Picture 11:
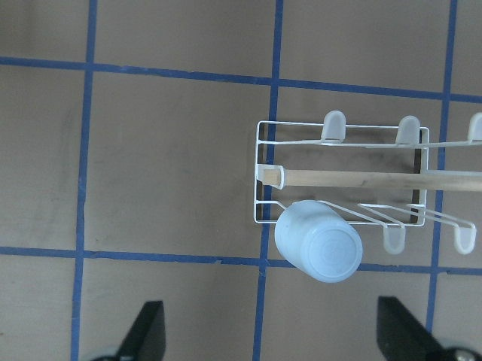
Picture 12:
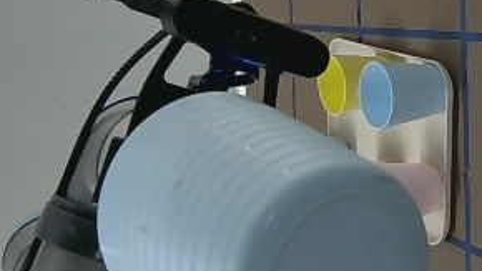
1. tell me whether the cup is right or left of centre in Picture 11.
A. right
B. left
A
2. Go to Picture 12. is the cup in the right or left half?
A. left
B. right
B
